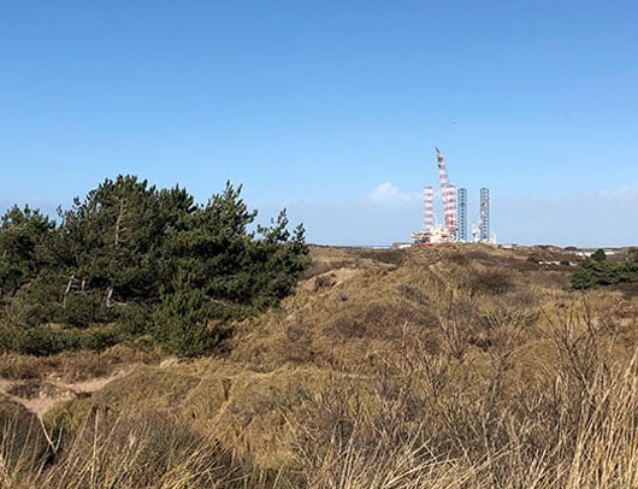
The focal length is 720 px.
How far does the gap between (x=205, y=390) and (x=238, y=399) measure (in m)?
1.72

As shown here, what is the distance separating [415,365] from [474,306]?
56.9 ft

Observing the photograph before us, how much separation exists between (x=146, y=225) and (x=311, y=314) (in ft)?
23.1

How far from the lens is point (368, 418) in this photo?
227 inches

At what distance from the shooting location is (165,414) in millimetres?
15083

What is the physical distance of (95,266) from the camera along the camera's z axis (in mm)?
25980

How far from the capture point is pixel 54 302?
25.7 metres

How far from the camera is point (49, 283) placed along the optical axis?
26096 mm

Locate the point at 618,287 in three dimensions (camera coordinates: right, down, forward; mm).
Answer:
(14313, 2064, 34080)

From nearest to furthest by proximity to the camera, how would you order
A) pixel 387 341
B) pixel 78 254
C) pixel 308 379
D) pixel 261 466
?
pixel 261 466 < pixel 308 379 < pixel 387 341 < pixel 78 254

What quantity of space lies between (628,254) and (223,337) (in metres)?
33.7

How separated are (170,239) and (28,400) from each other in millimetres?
8037

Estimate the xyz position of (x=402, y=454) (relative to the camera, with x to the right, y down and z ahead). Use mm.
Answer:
(482, 1195, 4217)

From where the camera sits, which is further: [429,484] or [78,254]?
[78,254]

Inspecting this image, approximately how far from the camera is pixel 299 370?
63.9 ft

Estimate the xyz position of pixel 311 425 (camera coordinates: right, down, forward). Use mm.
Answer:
(-63, 1667, 6864)

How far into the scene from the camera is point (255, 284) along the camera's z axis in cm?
2827

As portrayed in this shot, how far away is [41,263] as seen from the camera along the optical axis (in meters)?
27.2

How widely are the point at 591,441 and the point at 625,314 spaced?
21.0 meters

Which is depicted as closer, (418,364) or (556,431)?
(556,431)

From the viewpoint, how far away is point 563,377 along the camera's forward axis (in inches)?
190

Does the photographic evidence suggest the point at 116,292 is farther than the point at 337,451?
Yes

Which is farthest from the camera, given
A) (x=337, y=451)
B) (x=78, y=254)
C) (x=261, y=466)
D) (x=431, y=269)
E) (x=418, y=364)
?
(x=431, y=269)
